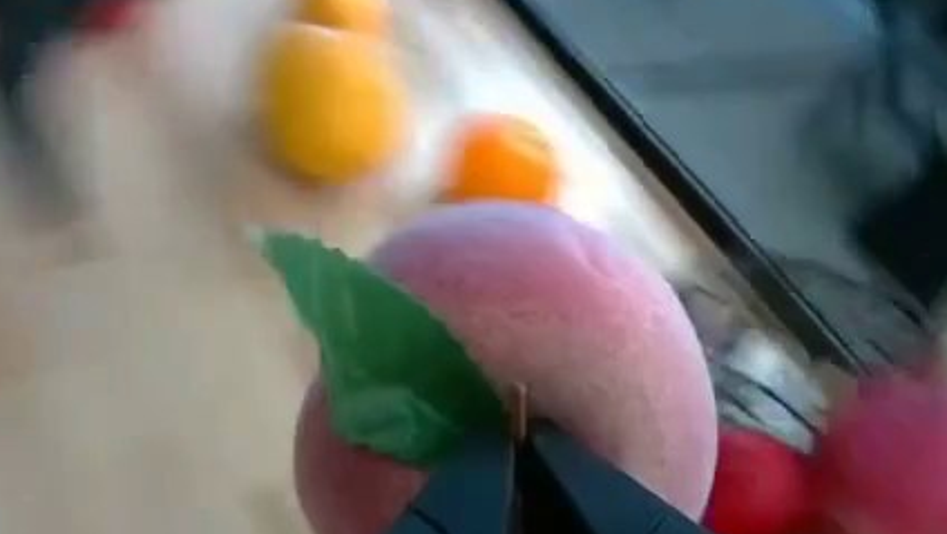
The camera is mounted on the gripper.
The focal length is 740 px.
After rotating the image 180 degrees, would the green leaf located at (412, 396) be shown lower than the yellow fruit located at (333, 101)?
no
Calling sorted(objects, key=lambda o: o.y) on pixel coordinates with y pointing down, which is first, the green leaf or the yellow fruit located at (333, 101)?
the yellow fruit
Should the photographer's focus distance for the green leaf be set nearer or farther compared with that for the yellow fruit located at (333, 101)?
nearer
